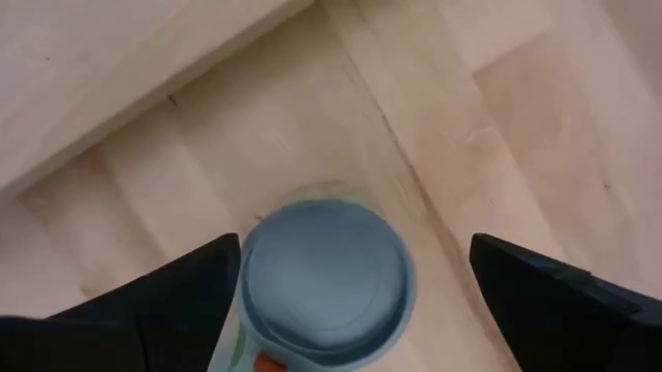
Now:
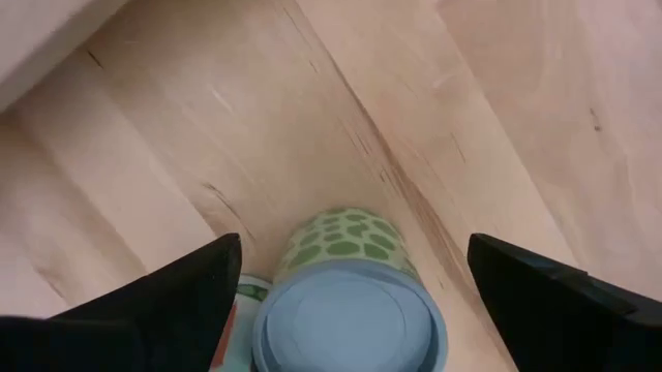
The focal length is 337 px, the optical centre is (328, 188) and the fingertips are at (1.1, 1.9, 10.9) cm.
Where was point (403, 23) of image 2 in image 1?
[445, 87]
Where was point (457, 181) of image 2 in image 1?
[484, 222]
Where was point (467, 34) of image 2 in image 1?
[497, 101]
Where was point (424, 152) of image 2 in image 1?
[456, 195]
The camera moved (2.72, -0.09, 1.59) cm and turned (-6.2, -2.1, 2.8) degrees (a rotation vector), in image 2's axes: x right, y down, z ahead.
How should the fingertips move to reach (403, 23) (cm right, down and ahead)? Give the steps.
Match in image 1: (445, 87)
Lens distortion: small
With the camera's turn undone = (445, 87) rotated by (6.2, 2.1, -2.8) degrees = (458, 38)
Shift in x = 458 - 403 = 55 px
Pixels from centre = 458 - 328 = 130 px
Depth = (focal length · move right - pixels from centre · move ahead) / shift = (337 · 2.72 - 130 · 1.59) / 55 = (916.64 - 206.7) / 55 = 709.94 / 55 = 12.9 cm
Right of the camera = (x - centre x) · depth / focal length = (403 - 328) · 12.9 / 337 = 2.9 cm
Down from the camera = (y - centre y) · depth / focal length = (23 - 188) · 12.9 / 337 = -6.3 cm
Offset = (right, down, depth) - fingertips = (2.9, -6.3, 12.9) - (1.1, 1.9, 10.9) = (1.8, -8.2, 2.0) cm
Is that point where the fingertips would close? no
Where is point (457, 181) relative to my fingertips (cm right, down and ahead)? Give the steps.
Match in image 1: (484, 222)
Lens distortion: small
With the camera's turn undone = (484, 222) rotated by (6.2, 2.1, -2.8) degrees = (499, 178)
Shift in x = 499 - 457 = 42 px
Pixels from centre = 499 - 328 = 171 px
Depth = (focal length · move right - pixels from centre · move ahead) / shift = (337 · 2.72 - 171 · 1.59) / 42 = (916.64 - 271.89) / 42 = 644.75 / 42 = 15.4 cm
Right of the camera = (x - centre x) · depth / focal length = (457 - 328) · 15.4 / 337 = 5.9 cm
Down from the camera = (y - centre y) · depth / focal length = (181 - 188) · 15.4 / 337 = -0.3 cm
Offset = (right, down, depth) - fingertips = (5.9, -0.3, 15.4) - (1.1, 1.9, 10.9) = (4.8, -2.2, 4.5) cm
Is that point where the fingertips would close? no
